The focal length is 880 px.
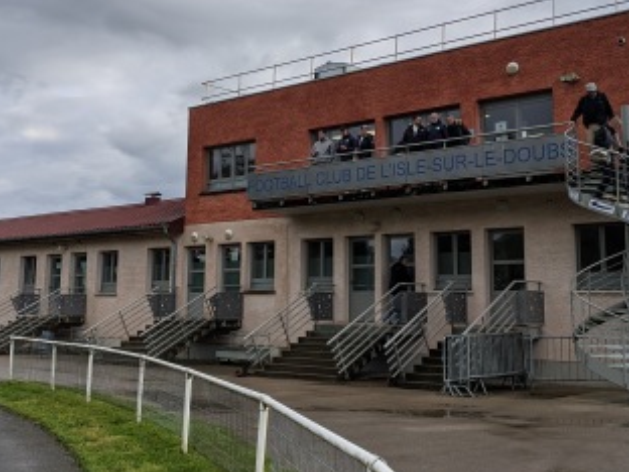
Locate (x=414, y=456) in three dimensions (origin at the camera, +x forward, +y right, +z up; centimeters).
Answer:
(1037, 116, -255)

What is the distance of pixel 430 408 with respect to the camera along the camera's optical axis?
15.5 metres

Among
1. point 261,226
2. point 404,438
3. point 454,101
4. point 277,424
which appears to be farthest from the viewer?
point 261,226

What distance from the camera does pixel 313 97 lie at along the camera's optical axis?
2599cm

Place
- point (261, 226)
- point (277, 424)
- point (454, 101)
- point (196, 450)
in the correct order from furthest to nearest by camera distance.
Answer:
point (261, 226), point (454, 101), point (196, 450), point (277, 424)

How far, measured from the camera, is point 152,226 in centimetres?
2919

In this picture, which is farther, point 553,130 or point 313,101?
point 313,101

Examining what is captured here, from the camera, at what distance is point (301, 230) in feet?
84.0

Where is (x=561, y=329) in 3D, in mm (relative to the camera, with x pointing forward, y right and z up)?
(19854, 5519, -2079)

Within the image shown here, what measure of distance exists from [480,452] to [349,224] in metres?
13.9

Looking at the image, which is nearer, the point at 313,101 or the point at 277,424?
the point at 277,424

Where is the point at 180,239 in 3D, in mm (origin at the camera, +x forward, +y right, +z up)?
(29350, -4468, -86)

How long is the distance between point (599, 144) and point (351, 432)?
8341 mm

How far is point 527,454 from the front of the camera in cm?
1057

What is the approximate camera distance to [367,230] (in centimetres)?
2385

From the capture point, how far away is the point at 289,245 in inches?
1019

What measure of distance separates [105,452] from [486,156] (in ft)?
39.1

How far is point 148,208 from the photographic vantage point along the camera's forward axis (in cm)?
3377

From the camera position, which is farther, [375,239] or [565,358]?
[375,239]

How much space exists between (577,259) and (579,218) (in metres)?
0.91

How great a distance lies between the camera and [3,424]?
41.6 feet

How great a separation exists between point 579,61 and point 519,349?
6807 mm

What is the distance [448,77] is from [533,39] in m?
2.49
